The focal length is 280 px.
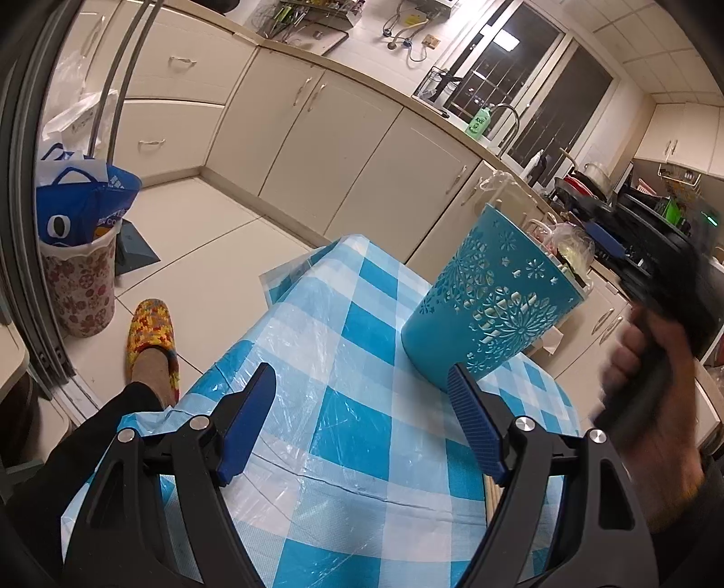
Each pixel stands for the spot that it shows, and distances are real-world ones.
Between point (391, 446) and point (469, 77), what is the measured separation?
207.2 centimetres

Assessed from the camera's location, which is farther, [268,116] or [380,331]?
[268,116]

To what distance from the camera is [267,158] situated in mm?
1169

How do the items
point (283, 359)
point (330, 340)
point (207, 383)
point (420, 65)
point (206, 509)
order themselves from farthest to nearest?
point (420, 65)
point (330, 340)
point (283, 359)
point (207, 383)
point (206, 509)

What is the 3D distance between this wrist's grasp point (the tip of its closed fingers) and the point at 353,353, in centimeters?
11.4

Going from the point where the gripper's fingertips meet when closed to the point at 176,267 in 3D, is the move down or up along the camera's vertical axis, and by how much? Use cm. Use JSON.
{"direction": "up", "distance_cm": 12.3}

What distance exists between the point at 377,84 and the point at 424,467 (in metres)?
1.268

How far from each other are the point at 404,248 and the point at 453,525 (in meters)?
1.169

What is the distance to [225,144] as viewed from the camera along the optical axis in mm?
1158

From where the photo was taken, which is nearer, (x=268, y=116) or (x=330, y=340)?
(x=330, y=340)

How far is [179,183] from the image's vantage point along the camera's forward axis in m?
1.112

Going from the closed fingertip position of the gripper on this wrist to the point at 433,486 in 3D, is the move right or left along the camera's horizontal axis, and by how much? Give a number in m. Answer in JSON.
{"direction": "right", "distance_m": 0.057}

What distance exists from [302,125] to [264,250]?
23.47 inches

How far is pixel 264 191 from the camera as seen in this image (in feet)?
4.091

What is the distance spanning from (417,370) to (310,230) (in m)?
1.127

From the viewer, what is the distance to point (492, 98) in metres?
1.383

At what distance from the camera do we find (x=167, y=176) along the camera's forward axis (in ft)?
3.358

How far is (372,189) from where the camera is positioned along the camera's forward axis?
1.155m

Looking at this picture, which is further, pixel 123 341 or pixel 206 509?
pixel 123 341

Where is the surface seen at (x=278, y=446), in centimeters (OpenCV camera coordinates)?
(-4.8, 8.9, 14.0)

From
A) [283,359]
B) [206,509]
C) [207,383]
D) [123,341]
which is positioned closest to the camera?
[206,509]

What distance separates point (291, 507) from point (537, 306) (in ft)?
0.763

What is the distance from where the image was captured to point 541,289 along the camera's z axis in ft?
0.642

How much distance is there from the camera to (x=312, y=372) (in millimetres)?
200

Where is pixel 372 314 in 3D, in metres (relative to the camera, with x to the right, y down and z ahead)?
(0.013, 0.022, 0.306)

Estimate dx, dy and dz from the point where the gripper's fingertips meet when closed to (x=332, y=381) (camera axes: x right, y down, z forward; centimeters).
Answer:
(-2.1, 3.1, 7.5)

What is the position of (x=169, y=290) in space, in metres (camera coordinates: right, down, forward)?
(-0.571, -0.011, 0.694)
